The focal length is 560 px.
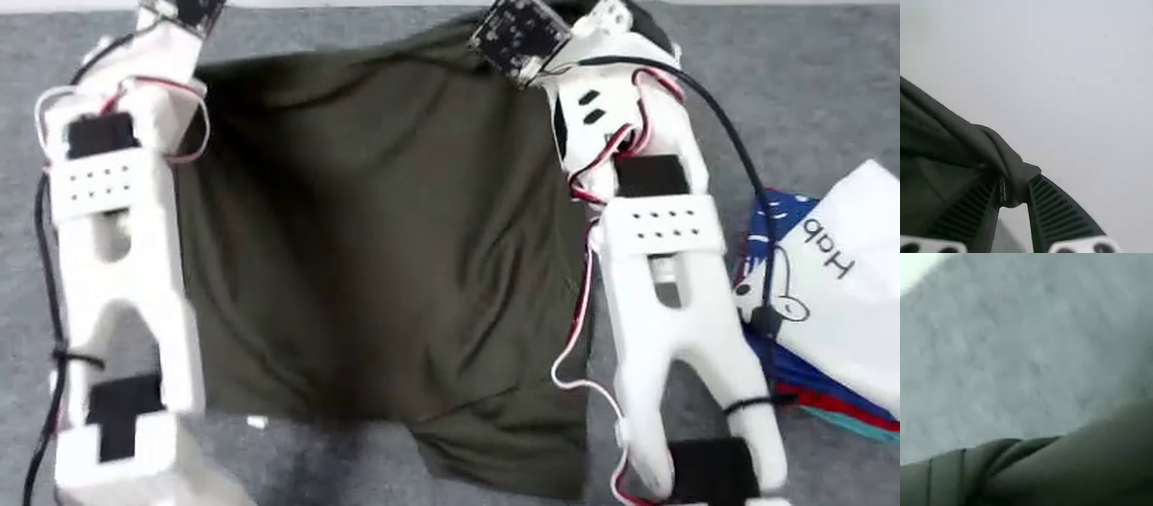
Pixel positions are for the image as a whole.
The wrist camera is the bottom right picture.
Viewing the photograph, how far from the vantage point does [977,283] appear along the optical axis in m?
0.331

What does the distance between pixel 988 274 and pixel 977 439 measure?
10.0 centimetres

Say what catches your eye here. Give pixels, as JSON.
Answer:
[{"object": "olive shirt", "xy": [930, 504]}]

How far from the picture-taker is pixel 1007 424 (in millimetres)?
290

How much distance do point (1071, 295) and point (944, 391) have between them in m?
0.087

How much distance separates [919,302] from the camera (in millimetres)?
345

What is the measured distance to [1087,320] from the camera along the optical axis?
0.293m

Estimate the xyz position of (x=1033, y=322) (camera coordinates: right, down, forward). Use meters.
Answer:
(0.003, -0.030, 0.306)

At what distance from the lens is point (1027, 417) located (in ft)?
0.941

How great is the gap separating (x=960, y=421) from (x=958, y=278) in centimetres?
9.1

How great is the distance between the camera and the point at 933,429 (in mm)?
306

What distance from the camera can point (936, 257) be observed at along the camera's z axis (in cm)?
34.6

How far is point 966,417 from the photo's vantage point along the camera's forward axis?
301 mm

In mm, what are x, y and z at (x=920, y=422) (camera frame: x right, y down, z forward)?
(-60, 24, 312)

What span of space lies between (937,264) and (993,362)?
8.3cm
